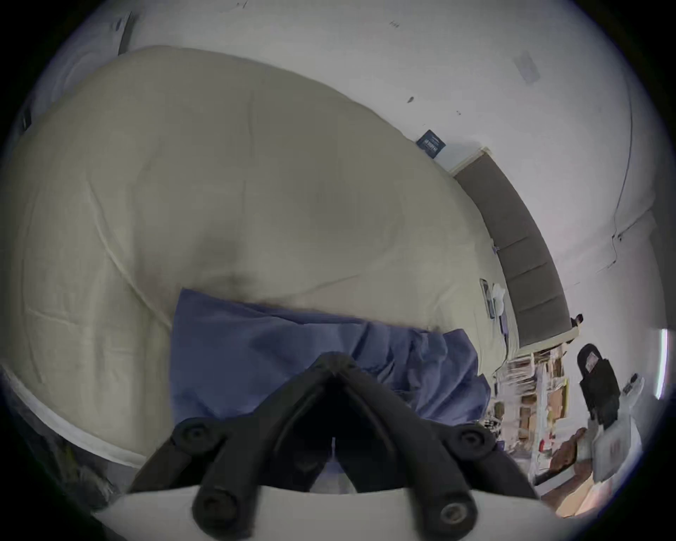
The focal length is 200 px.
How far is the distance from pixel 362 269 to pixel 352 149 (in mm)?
305

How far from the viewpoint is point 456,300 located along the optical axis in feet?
1.308

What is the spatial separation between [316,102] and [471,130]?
3.442 ft

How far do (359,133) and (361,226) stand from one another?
0.373 meters

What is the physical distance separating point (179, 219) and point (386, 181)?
1.307 feet

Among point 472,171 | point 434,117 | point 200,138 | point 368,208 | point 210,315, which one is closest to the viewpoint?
point 210,315

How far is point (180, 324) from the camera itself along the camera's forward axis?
4.68 inches

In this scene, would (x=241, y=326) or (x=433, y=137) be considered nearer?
(x=241, y=326)

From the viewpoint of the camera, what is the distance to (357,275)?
24.7 centimetres

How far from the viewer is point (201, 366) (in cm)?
11.5

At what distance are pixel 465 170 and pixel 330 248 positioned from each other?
1308mm

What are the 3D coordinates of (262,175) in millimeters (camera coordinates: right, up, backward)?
(-97, 121, -223)

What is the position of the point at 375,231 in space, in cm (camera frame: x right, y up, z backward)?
(5.7, 6.2, -30.5)

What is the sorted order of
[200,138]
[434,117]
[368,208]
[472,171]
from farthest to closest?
[472,171] → [434,117] → [368,208] → [200,138]

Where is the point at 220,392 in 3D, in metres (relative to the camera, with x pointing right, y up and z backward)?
(-0.089, -0.091, -0.115)

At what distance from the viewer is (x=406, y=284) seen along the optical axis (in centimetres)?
30.1

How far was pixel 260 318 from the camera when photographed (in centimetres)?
15.6

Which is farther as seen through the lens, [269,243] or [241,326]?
[269,243]

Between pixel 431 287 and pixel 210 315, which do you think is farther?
pixel 431 287

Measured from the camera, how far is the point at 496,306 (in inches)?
23.17

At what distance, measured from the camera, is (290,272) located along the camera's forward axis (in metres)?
0.196

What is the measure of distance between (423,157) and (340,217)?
2.632 feet

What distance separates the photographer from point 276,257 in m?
0.193
